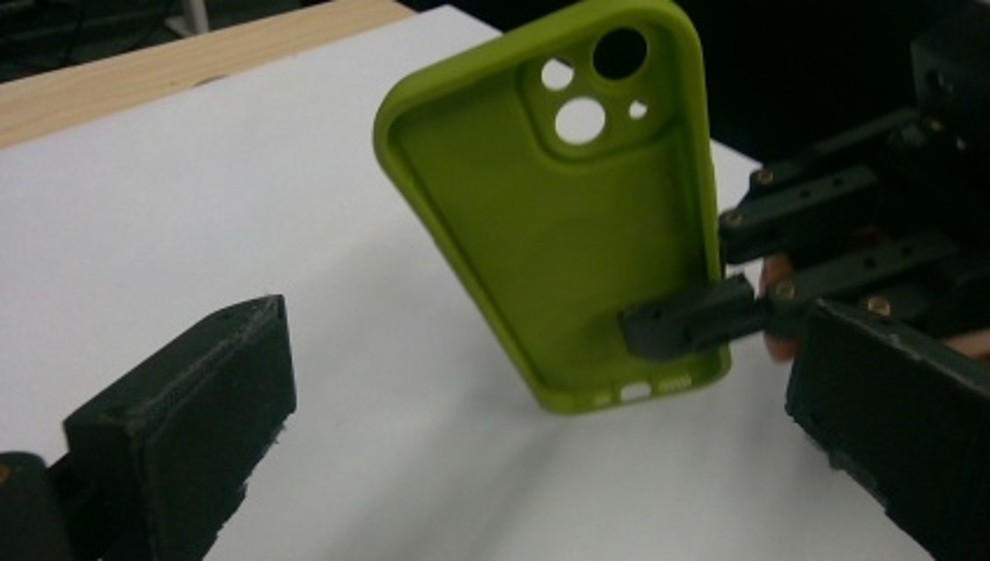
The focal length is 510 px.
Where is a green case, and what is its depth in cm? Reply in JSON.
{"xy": [540, 134], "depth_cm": 12.8}
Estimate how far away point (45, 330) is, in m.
0.21
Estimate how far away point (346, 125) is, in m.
0.35
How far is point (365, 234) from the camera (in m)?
0.29
